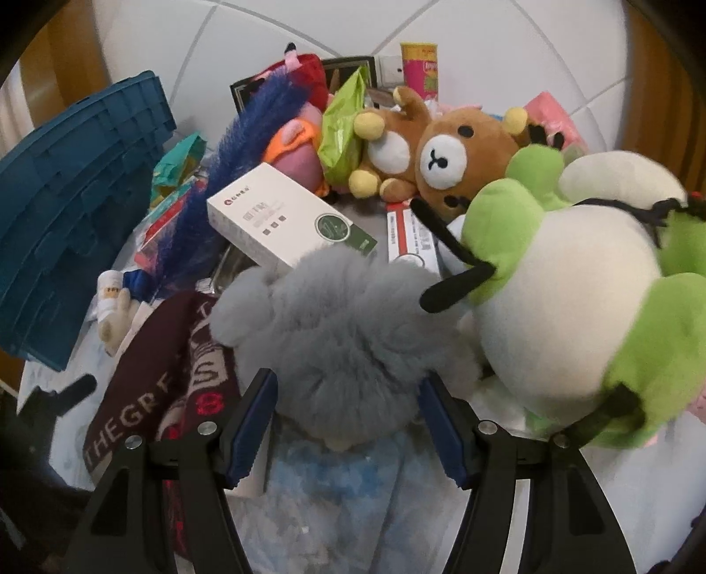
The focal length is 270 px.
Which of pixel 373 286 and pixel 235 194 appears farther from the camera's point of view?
pixel 235 194

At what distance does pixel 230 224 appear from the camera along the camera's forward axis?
202 millimetres

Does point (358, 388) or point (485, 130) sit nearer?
point (358, 388)

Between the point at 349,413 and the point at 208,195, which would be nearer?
the point at 349,413

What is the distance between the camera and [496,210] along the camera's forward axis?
0.103m

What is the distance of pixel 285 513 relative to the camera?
0.138 metres

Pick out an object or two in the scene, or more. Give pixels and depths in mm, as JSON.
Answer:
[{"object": "grey fluffy plush", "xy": [336, 327], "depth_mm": 117}, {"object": "white box", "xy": [283, 221], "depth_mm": 213}, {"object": "hat", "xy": [146, 375], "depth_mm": 150}, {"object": "brown bear plush", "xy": [459, 159], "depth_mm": 188}]

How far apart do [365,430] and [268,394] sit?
0.148 ft

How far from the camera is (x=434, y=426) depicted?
0.089 metres

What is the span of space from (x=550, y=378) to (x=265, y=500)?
18.4 cm

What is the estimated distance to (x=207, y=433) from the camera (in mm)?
70

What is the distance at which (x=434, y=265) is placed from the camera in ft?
0.693

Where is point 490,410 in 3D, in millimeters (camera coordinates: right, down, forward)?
(78, 60, 125)

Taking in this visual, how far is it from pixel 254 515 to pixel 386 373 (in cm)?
14.7

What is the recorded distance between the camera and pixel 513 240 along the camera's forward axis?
94 millimetres

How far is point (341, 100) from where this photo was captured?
0.781 feet

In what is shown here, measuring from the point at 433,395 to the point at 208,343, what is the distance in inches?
5.55

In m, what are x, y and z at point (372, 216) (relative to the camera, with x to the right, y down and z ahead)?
(0.027, -0.098, 0.301)
